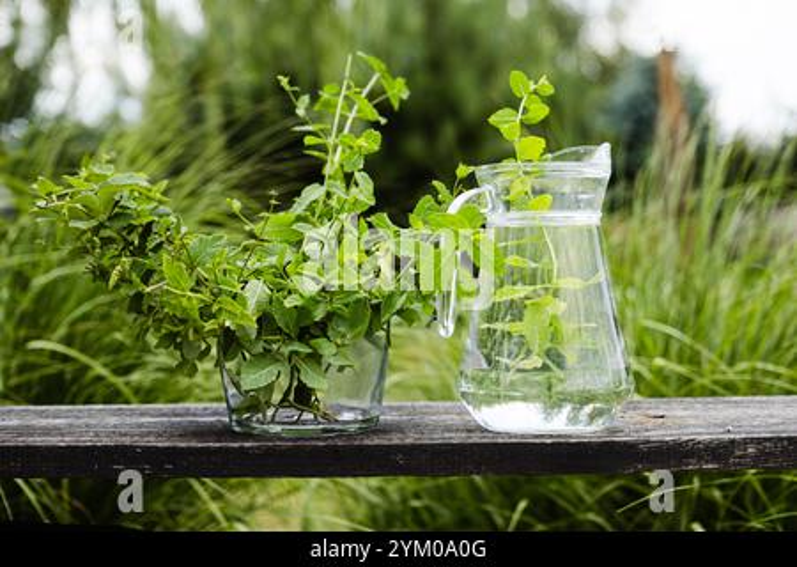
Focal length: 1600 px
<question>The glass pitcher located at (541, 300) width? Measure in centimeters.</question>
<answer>13.8</answer>
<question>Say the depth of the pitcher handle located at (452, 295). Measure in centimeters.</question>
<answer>129.9</answer>
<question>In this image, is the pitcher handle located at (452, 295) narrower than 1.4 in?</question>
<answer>yes</answer>
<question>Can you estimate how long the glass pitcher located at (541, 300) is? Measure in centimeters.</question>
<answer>21.8</answer>
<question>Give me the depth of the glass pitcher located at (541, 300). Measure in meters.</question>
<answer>1.269</answer>
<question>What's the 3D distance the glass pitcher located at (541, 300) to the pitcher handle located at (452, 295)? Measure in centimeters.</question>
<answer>7.6</answer>
